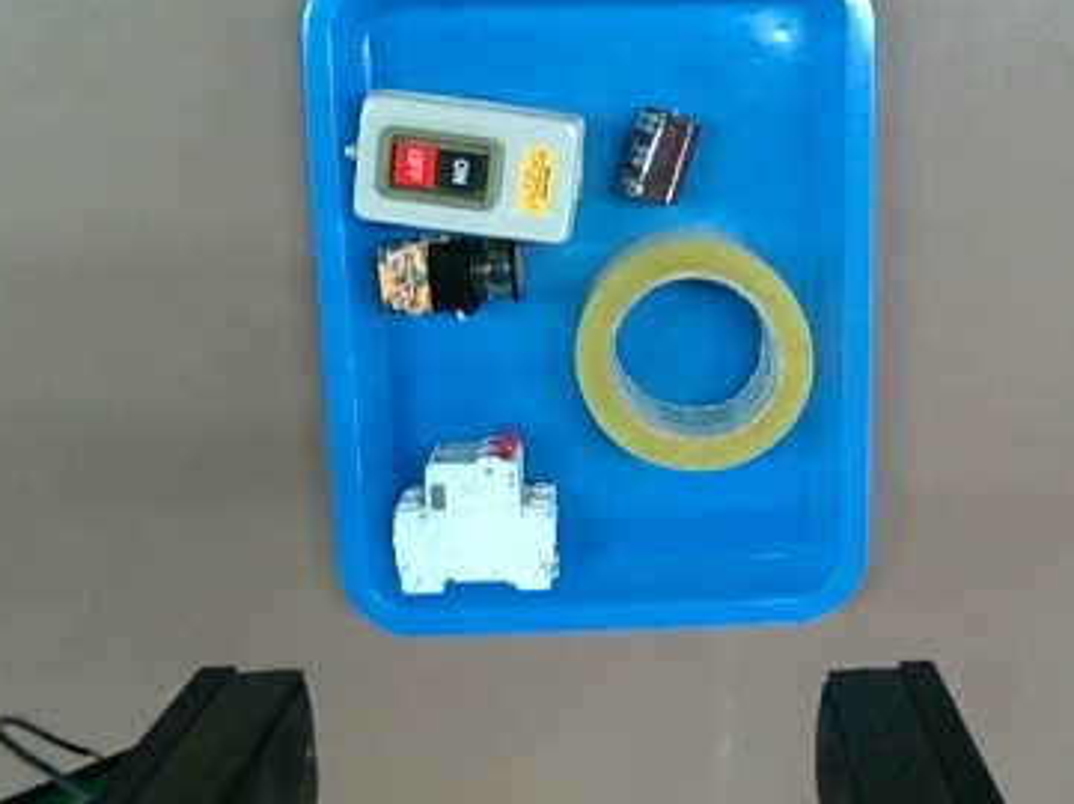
To hold on to the tape with a single half-width crop, which side should I cut away, right or left?
Answer:
left
Is a leftward sweep from the image centre the one that risks meeting the tape?
Answer:
no
